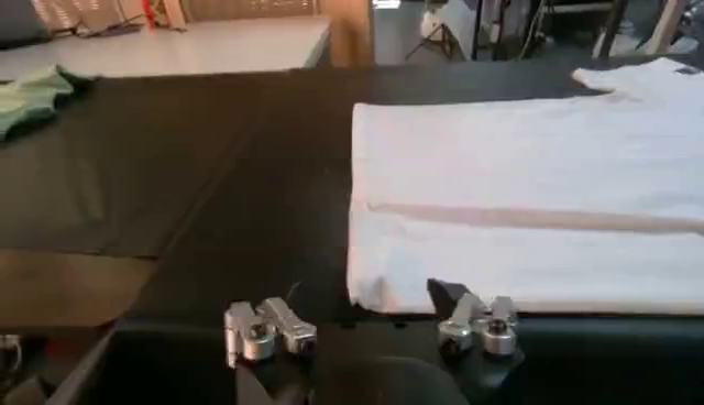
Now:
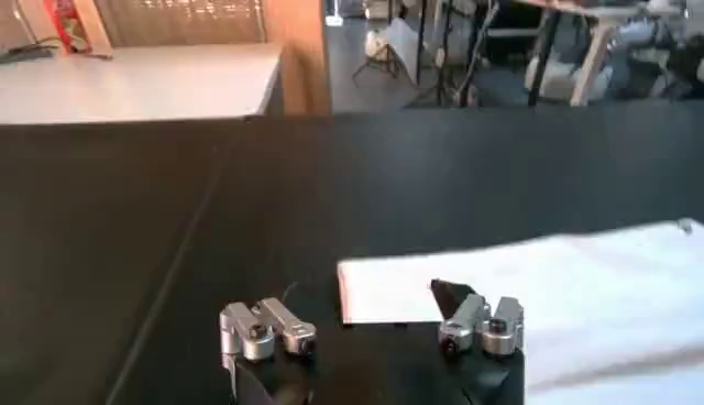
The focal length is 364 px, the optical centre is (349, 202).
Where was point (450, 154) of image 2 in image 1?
[467, 95]
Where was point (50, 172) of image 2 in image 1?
[139, 107]
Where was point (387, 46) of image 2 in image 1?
[442, 26]
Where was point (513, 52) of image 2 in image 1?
[582, 30]
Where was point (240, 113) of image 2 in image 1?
[287, 67]
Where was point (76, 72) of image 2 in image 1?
[157, 41]
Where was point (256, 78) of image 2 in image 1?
[305, 42]
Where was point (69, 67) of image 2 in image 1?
[152, 38]
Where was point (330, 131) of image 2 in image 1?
[363, 79]
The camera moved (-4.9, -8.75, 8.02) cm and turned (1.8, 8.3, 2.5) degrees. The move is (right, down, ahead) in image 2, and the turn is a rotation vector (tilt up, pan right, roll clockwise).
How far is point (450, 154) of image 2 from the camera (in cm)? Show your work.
Match in image 1: (467, 95)
Lens distortion: small
With the camera's turn undone = (467, 95) rotated by (-1.8, -8.3, -2.5) degrees = (406, 107)
Disparity in y = 107 - 154 = -47 px
Pixels from centre = 107 - 202 = -95 px
Depth = (focal length × move down - pixels from centre × move ahead) / disparity = (364 × (-8.75) - (-95) × 8.02) / (-47) = (-3185 - (-761.9)) / (-47) = -2423.1 / (-47) = 51.6 cm
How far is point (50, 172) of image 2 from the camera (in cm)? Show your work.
Match in image 1: (139, 107)
Lens distortion: small
With the camera's turn undone = (139, 107) rotated by (-1.8, -8.3, -2.5) degrees = (60, 121)
Disparity in y = 121 - 172 = -51 px
Pixels from centre = 121 - 202 = -81 px
Depth = (focal length × move down - pixels from centre × move ahead) / disparity = (364 × (-8.75) - (-81) × 8.02) / (-51) = (-3185 - (-649.62)) / (-51) = -2535.38 / (-51) = 49.7 cm
